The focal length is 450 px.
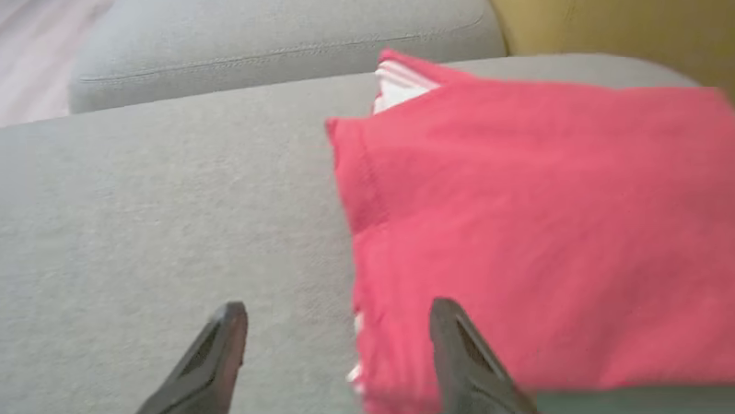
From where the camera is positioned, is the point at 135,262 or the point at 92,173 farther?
the point at 92,173

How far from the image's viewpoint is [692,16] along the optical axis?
0.504 metres

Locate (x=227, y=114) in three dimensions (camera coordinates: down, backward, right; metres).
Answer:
(-0.071, -0.359, -0.109)

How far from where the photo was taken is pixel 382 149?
19.9 centimetres

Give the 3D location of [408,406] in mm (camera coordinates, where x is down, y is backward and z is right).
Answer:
(68, -149, 14)

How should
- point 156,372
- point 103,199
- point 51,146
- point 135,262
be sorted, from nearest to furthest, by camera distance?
point 156,372 < point 135,262 < point 103,199 < point 51,146

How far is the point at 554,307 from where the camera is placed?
0.517ft

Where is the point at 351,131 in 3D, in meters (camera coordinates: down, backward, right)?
(-0.033, -0.209, -0.008)

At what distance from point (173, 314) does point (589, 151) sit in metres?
0.199

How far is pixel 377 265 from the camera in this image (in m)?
0.177

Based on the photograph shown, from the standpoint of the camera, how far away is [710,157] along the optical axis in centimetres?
20.8

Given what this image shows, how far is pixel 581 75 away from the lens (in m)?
0.401

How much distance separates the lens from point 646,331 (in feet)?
0.529

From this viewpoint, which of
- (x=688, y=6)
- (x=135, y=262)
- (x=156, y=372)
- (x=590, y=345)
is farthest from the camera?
(x=688, y=6)

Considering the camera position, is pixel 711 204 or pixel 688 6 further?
pixel 688 6

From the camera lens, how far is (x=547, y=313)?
157 millimetres

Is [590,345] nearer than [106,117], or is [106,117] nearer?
[590,345]

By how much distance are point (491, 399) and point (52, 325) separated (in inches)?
8.72

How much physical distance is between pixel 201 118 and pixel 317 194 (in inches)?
5.69

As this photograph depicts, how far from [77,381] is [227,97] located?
0.269 meters

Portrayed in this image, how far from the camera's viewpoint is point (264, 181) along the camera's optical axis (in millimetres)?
284

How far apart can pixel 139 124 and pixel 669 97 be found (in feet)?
1.138

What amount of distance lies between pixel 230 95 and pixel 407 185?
10.28 inches
